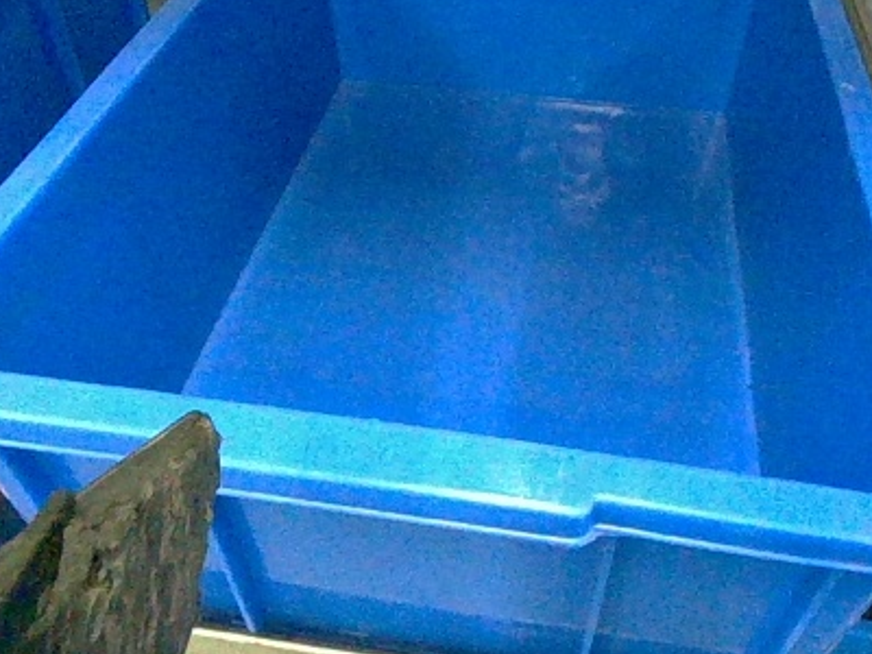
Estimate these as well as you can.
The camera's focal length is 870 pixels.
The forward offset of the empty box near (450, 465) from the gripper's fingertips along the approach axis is 4.0 inches.
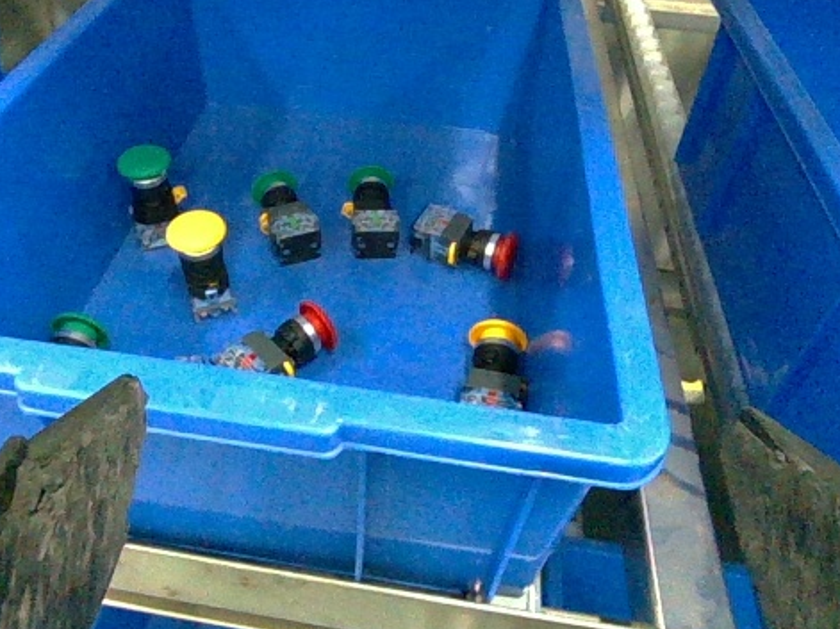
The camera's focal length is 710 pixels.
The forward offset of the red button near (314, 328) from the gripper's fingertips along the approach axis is 12.0 inches.
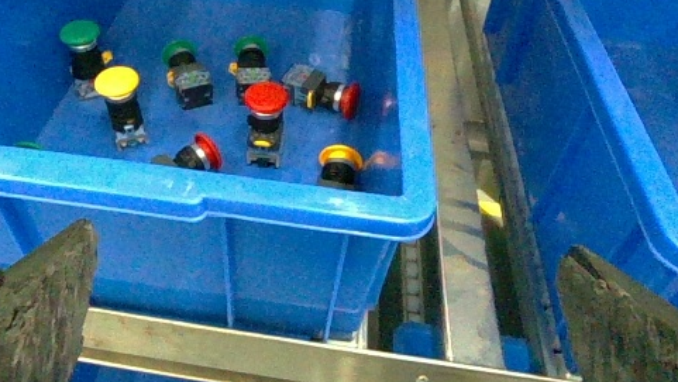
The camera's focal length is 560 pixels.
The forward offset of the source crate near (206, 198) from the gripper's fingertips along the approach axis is 5.9 inches.
